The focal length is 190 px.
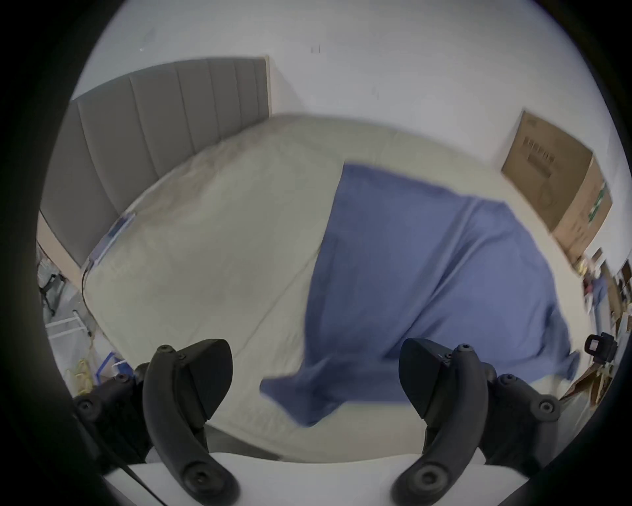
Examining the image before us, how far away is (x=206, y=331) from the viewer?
162mm

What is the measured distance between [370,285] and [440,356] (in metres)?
0.148

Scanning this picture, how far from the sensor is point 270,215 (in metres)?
0.274

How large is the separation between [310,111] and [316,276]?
1.040 meters

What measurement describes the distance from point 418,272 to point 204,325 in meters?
0.262

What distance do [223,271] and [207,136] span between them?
0.583 m

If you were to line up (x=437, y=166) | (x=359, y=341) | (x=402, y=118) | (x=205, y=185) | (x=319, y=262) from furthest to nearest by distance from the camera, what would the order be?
(x=402, y=118) > (x=437, y=166) > (x=205, y=185) > (x=319, y=262) > (x=359, y=341)

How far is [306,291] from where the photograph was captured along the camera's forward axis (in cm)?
20.0

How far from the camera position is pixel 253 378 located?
5.50 inches

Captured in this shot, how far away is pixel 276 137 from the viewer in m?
0.525

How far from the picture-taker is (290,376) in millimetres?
144

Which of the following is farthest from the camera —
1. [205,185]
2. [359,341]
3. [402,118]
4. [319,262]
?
[402,118]

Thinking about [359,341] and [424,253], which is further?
[424,253]

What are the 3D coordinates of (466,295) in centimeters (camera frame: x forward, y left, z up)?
(19.2, -20.1, -5.7)

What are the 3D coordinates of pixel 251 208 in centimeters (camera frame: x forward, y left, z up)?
(28.5, 10.4, 7.3)

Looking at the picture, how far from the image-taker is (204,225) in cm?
25.9

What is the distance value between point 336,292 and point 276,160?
1.139 ft

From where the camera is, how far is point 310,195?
0.311 m

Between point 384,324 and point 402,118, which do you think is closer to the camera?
point 384,324

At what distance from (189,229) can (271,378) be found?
251 millimetres

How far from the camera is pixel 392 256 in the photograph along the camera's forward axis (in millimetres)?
235

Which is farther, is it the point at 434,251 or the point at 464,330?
the point at 434,251

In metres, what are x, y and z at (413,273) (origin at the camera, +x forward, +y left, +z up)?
(0.218, -0.125, -0.026)
